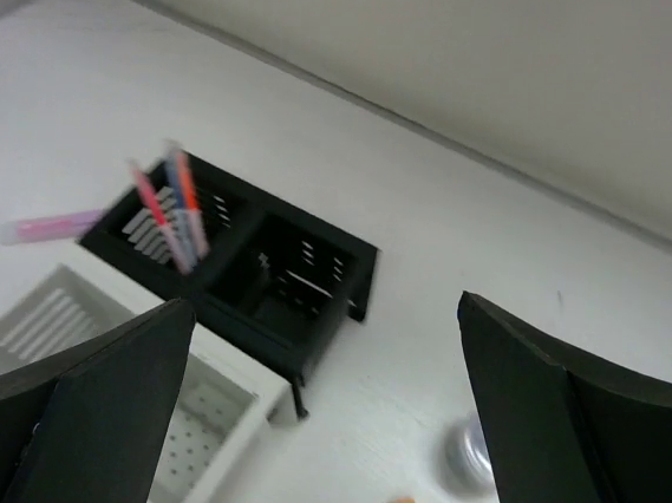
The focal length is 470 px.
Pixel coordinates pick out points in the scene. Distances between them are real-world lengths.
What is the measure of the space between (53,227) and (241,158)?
20.6 centimetres

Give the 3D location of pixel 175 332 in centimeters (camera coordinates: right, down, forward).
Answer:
(-4.6, 2.3, 13.4)

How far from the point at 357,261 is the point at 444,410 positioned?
6.61 inches

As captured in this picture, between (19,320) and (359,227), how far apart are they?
307 millimetres

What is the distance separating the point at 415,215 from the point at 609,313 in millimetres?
214

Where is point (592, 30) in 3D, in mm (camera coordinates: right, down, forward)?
(222, -192, 395)

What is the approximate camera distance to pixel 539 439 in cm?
9.0

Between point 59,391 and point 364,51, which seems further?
point 364,51

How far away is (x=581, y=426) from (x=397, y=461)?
333 mm

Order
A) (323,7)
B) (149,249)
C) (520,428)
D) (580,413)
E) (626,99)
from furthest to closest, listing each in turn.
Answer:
1. (323,7)
2. (626,99)
3. (149,249)
4. (520,428)
5. (580,413)

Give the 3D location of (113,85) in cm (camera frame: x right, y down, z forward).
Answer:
(-28.7, -21.5, 59.9)

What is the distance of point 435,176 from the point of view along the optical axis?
53.2 centimetres

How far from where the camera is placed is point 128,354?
0.106m

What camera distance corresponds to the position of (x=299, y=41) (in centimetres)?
61.0

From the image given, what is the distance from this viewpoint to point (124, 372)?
104 mm

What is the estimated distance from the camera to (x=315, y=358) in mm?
310

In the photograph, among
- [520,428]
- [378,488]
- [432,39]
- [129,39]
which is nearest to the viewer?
[520,428]

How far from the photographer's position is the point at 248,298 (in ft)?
1.263

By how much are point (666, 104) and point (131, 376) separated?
1.570 feet

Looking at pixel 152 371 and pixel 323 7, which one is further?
pixel 323 7

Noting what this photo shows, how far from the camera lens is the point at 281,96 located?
0.596 m

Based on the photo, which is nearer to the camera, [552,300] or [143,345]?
[143,345]

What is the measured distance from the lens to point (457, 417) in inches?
15.55
